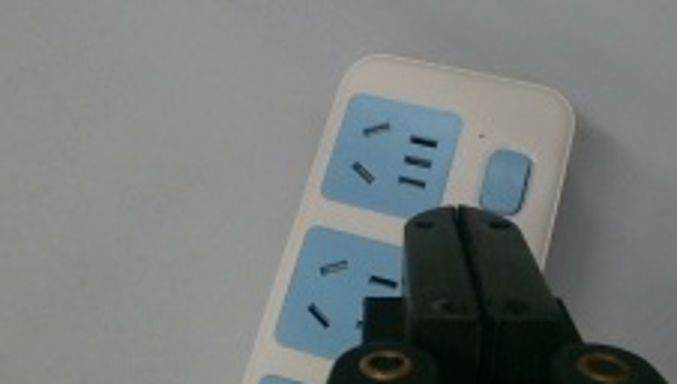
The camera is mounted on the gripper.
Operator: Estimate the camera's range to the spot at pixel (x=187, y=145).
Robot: 23.1cm
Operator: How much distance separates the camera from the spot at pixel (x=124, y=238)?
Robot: 22.5cm
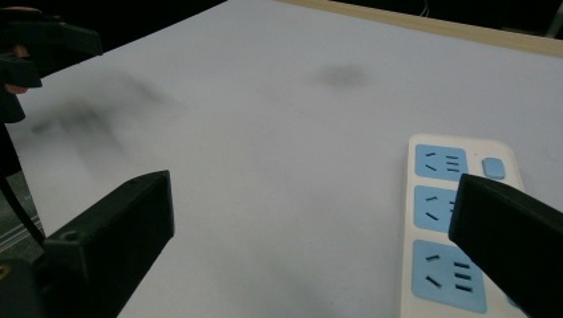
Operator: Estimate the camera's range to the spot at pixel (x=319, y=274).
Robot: 19.4cm
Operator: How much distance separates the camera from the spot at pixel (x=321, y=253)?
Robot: 20.4cm
